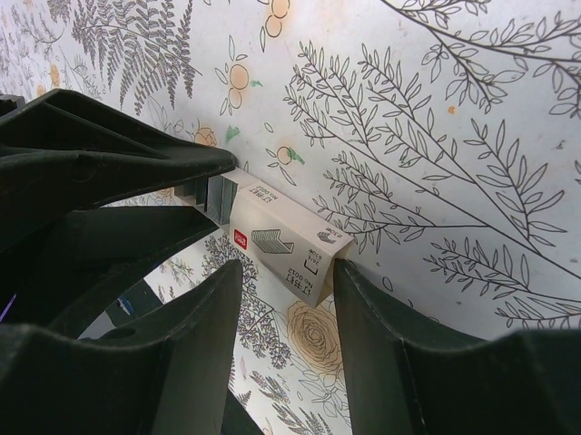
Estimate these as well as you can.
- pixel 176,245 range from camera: 6.5 in.
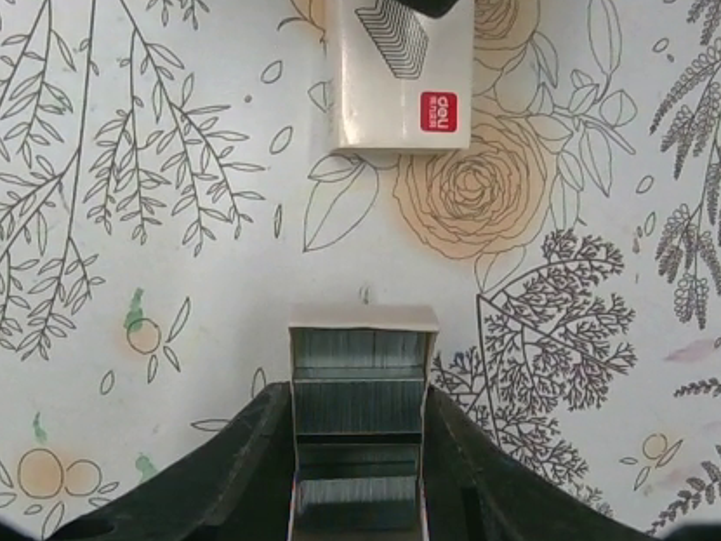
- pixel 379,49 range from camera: 5.9 in.
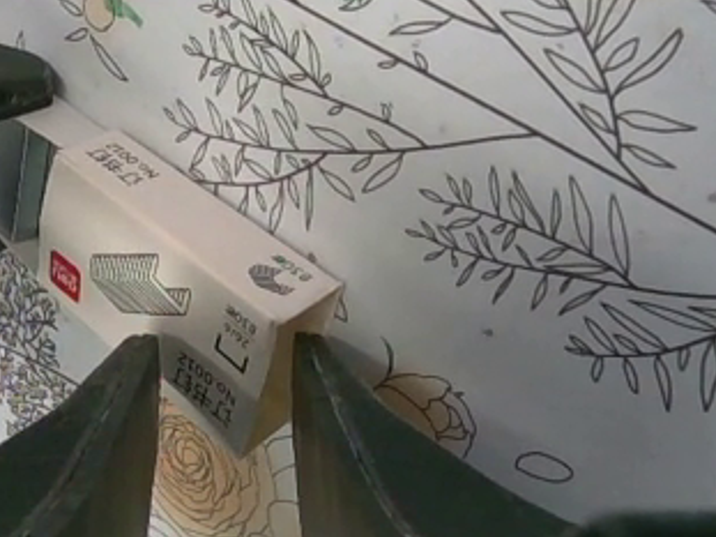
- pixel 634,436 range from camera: 4.9 in.
